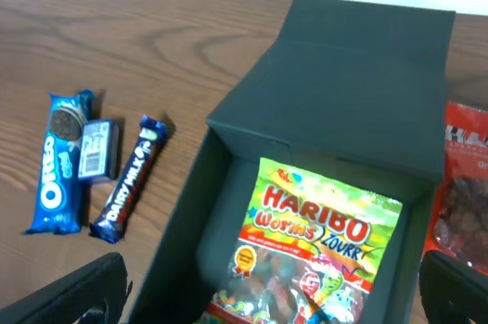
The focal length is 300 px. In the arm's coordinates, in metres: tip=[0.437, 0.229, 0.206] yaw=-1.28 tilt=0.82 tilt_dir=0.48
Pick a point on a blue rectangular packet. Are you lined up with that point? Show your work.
Blue rectangular packet: at (59, 193)
Going straight down, the gripper lands at: (310, 279)
Offset right in the image ≈ -0.276 m
Offset up in the image ≈ 0.090 m
Image right, in the arm's axes = (cos(yaw), sin(yaw)) = (cos(-1.28), sin(-1.28)) = (0.287, -0.958)
Image up, in the arm's axes = (-sin(yaw), cos(yaw)) = (0.958, 0.287)
Move = offset right * image right + offset up * image up = -0.276 * (0.287, -0.958) + 0.090 * (0.958, 0.287) = (0.007, 0.290) m
New position = tip + move = (0.437, 0.229) + (0.007, 0.290) = (0.444, 0.519) m
Distance to move = sqrt(0.007^2 + 0.290^2) = 0.290 m
Lined up (within 0.02 m)? 0.290 >= 0.02, so no
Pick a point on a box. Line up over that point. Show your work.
Box: at (331, 110)
Going straight down, the gripper lands at: (310, 279)
Offset right in the image ≈ 0.029 m
Offset up in the image ≈ 0.148 m
Image right, in the arm's axes = (cos(yaw), sin(yaw)) = (cos(-1.28), sin(-1.28)) = (0.287, -0.958)
Image up, in the arm's axes = (-sin(yaw), cos(yaw)) = (0.958, 0.287)
Move = offset right * image right + offset up * image up = 0.029 * (0.287, -0.958) + 0.148 * (0.958, 0.287) = (0.150, 0.015) m
New position = tip + move = (0.437, 0.229) + (0.150, 0.015) = (0.587, 0.244) m
Distance to move = sqrt(0.150^2 + 0.015^2) = 0.151 m
Lined up already (within 0.02 m)? 0.151 >= 0.02, so no
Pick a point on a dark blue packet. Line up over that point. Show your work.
Dark blue packet: at (109, 227)
Going straight down, the gripper lands at: (310, 279)
Offset right in the image ≈ -0.213 m
Offset up in the image ≈ 0.052 m
Image right, in the arm's axes = (cos(yaw), sin(yaw)) = (cos(-1.28), sin(-1.28)) = (0.287, -0.958)
Image up, in the arm's axes = (-sin(yaw), cos(yaw)) = (0.958, 0.287)
Move = offset right * image right + offset up * image up = -0.213 * (0.287, -0.958) + 0.052 * (0.958, 0.287) = (-0.011, 0.219) m
New position = tip + move = (0.437, 0.229) + (-0.011, 0.219) = (0.426, 0.448) m
Distance to move = sqrt((-0.011)^2 + 0.219^2) = 0.219 m
Lined up already (within 0.02 m)? 0.219 >= 0.02, so no
